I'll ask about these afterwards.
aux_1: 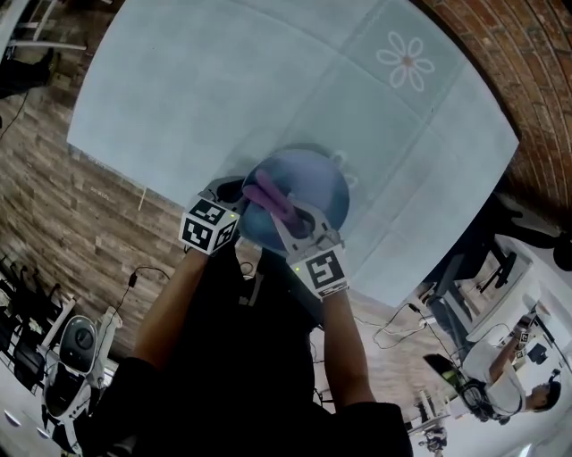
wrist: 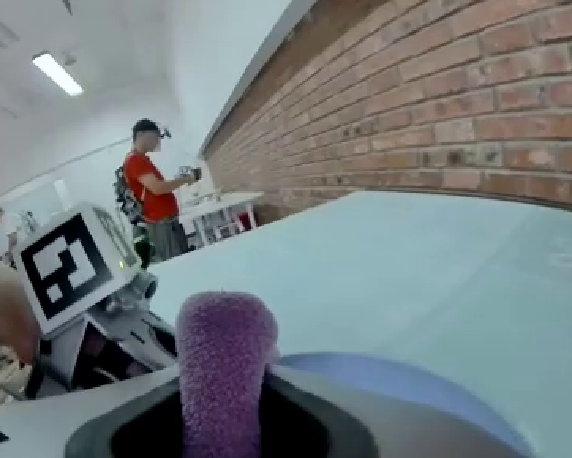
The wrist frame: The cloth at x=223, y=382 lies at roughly seven centimetres from the camera.
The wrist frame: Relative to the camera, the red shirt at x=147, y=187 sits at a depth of one hundred thirty-nine centimetres.
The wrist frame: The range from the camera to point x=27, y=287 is eight centimetres.
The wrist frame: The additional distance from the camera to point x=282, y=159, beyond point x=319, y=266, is one hundred one centimetres.
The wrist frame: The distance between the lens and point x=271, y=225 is seventy-one centimetres.
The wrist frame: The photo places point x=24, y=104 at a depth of two hundred nine centimetres.
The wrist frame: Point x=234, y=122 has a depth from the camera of one hundred eighty-eight centimetres.
